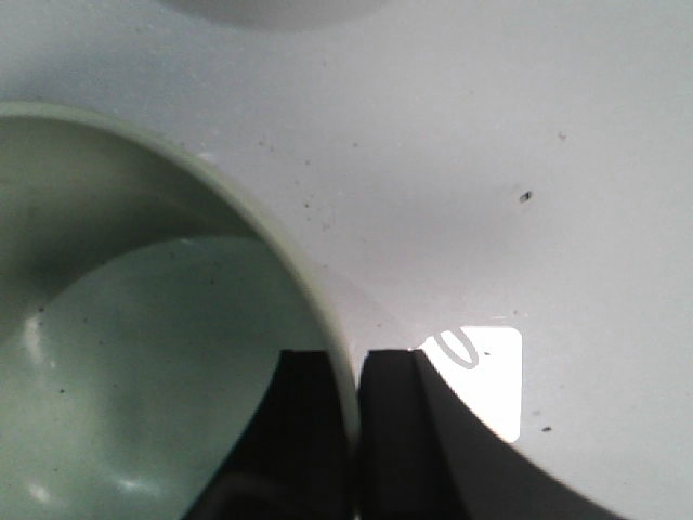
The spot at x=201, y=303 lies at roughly one hundred seventy-two millimetres from the camera.
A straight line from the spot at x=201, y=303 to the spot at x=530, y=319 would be one hundred thirteen millimetres long.
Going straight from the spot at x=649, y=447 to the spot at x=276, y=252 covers one hundred fifty millimetres.
